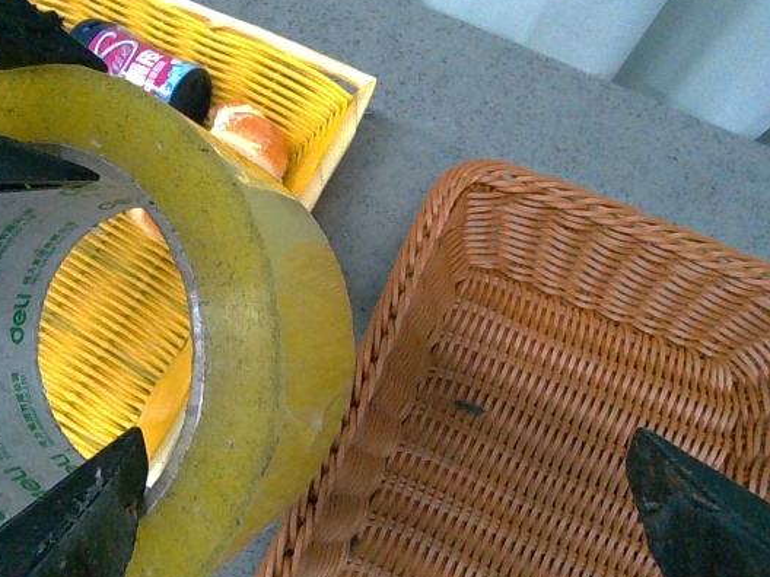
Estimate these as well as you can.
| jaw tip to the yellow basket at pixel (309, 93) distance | 28.0 cm. |
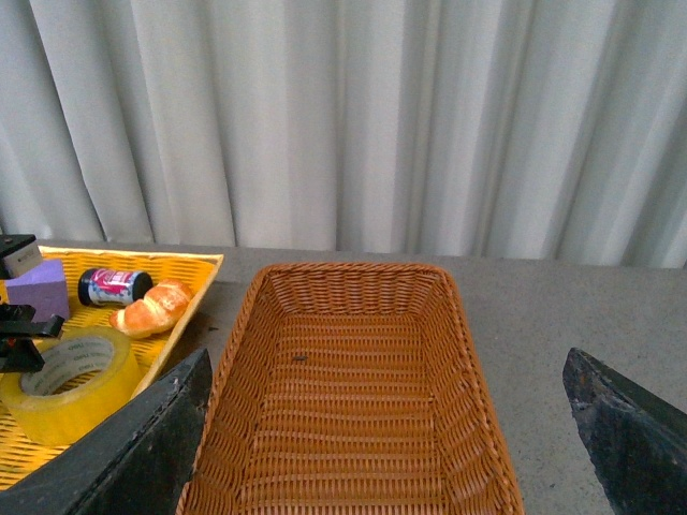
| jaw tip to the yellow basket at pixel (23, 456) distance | 43.6 cm. |
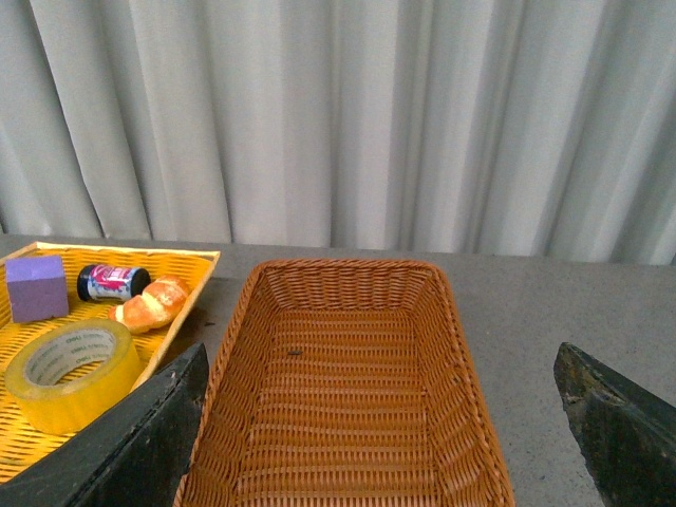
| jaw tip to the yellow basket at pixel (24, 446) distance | 43.6 cm. |
